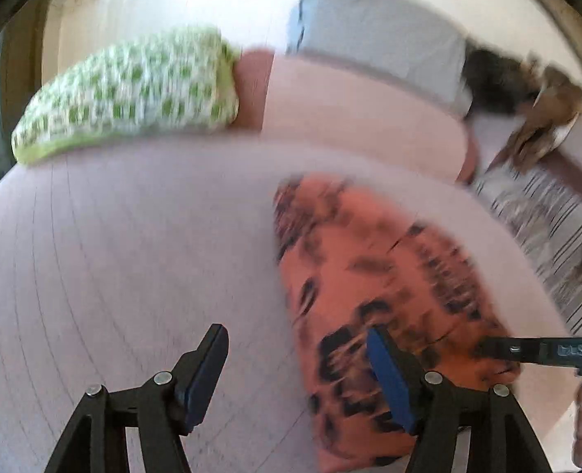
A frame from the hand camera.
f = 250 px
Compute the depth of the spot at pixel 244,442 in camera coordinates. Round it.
13 cm
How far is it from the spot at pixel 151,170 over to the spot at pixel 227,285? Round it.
26 cm
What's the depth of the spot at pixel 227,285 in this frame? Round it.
23 cm
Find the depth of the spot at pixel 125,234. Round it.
25 cm
